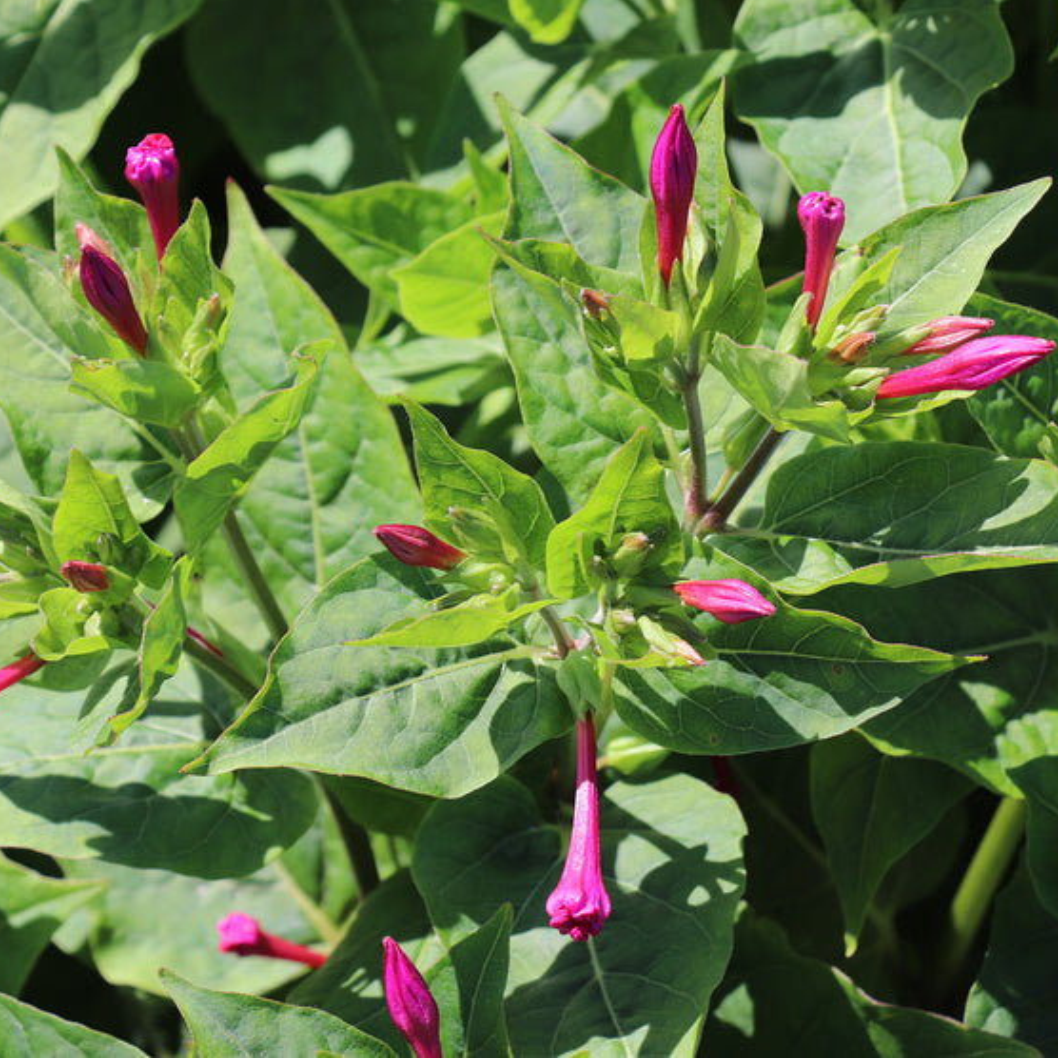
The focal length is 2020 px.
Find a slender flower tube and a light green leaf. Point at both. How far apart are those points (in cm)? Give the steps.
Slender flower tube: pixel (585, 851), depth ~ 32.6 cm
Light green leaf: pixel (391, 699), depth ~ 33.8 cm
Offset across the image ~ 4.0 cm
Depth offset = 33.8 - 32.6 = 1.2 cm
Straight-line distance = sqrt(offset across the image**2 + depth offset**2) = sqrt(4.0**2 + 1.2**2) = 4.2 cm
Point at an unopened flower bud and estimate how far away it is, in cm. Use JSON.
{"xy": [672, 189], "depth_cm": 32.6}
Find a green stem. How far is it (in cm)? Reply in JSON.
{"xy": [980, 887], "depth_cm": 43.2}
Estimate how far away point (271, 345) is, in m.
0.41
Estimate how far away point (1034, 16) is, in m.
0.51
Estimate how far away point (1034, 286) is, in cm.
47.6
